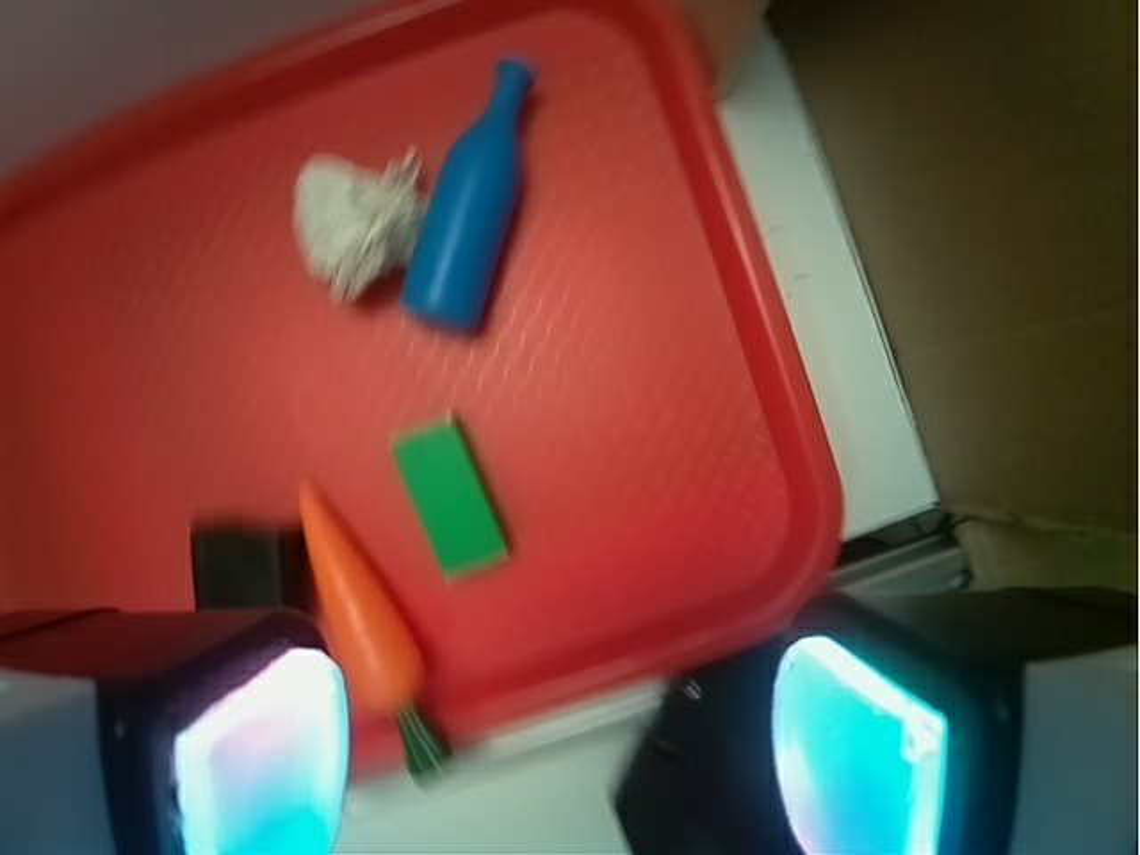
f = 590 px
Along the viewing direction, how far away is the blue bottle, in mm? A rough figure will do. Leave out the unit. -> 241
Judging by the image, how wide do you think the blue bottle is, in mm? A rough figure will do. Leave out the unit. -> 34
